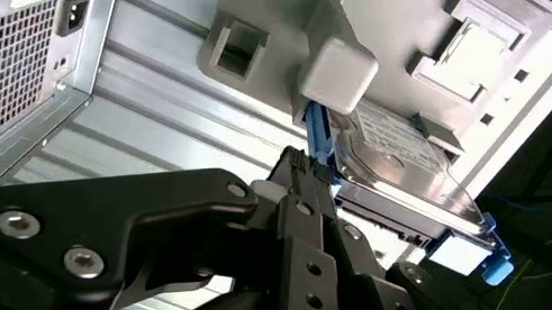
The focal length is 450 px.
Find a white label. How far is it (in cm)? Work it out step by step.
Position in the image: (388, 135)
Edges: (359, 119), (437, 160)
Size in pixels = √((437 − 359)² + (160 − 119)²) = 88 px
Physical size ≈ 5.9 cm
Depth = focal length × physical size ÷ size in pixels = 450 × 5.9 ÷ 88 = 30.2 cm
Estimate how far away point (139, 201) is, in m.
0.09
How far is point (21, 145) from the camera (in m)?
0.26
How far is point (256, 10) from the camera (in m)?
0.31
